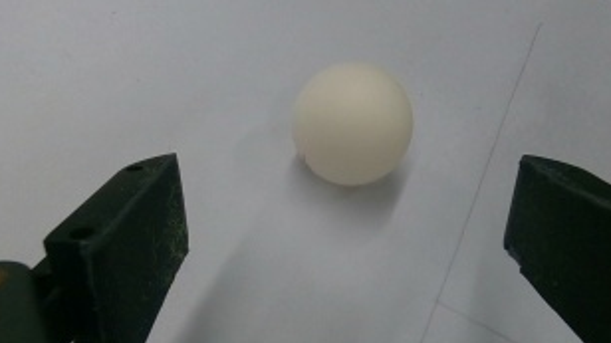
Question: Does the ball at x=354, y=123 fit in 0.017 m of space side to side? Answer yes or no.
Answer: No

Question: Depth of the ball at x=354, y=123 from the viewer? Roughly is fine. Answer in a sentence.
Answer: Measured from the camera, the ball at x=354, y=123 is 5 in away.

